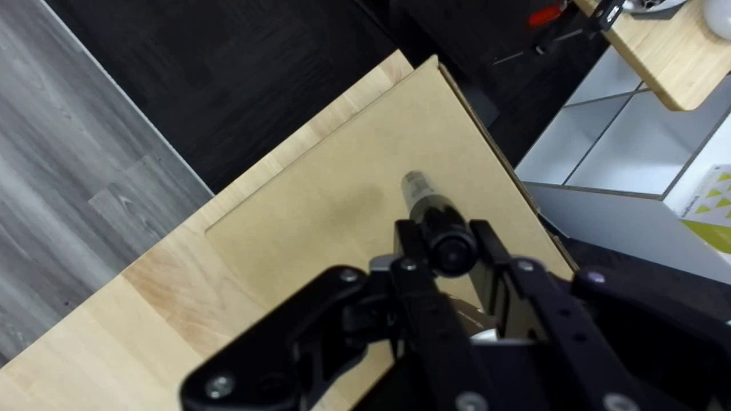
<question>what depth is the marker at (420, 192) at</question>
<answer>20.3 cm.</answer>
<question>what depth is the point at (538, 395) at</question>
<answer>8.2 cm.</answer>
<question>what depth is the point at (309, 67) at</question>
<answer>119.2 cm.</answer>
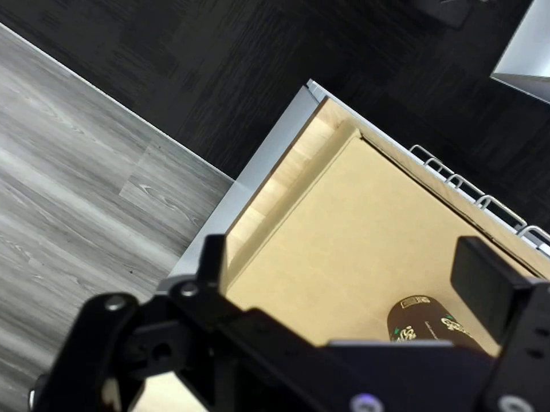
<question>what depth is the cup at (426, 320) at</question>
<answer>37.9 cm.</answer>
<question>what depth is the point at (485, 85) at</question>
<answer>126.7 cm.</answer>
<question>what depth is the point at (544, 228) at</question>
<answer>141.1 cm.</answer>
